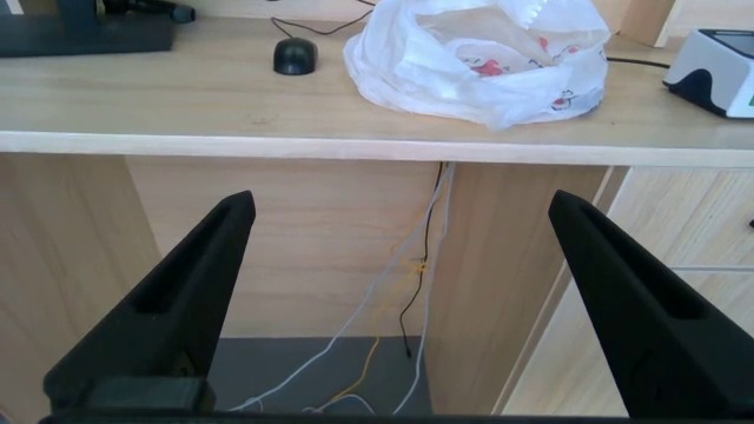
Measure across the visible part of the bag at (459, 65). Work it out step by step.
Actual span ≈ 27.4 cm
Opposite edges: (346, 65), (607, 65)
Span in pixels = 607 − 346 = 261 px
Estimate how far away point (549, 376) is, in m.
0.54
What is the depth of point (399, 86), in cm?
32.9
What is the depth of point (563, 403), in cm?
59.3
